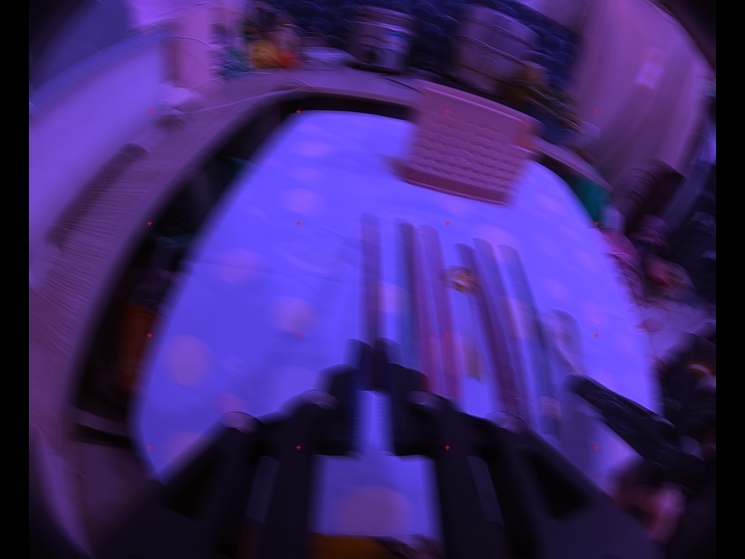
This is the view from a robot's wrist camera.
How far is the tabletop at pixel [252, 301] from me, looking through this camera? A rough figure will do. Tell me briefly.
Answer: About 23 centimetres.
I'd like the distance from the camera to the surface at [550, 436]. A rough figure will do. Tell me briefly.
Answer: Roughly 18 centimetres.
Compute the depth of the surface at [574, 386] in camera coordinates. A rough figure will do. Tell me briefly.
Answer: Approximately 20 centimetres.
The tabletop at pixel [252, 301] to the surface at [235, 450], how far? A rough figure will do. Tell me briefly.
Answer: That's roughly 19 centimetres.
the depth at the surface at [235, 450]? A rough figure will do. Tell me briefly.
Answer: I'd estimate 5 centimetres.
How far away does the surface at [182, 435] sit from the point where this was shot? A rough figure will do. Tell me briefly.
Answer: 14 centimetres.
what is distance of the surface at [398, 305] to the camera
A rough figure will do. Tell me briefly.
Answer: 25 centimetres from the camera.
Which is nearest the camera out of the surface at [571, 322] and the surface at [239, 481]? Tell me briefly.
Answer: The surface at [239, 481] is closer.
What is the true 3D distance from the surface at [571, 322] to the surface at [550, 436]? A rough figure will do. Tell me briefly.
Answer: Approximately 13 centimetres.
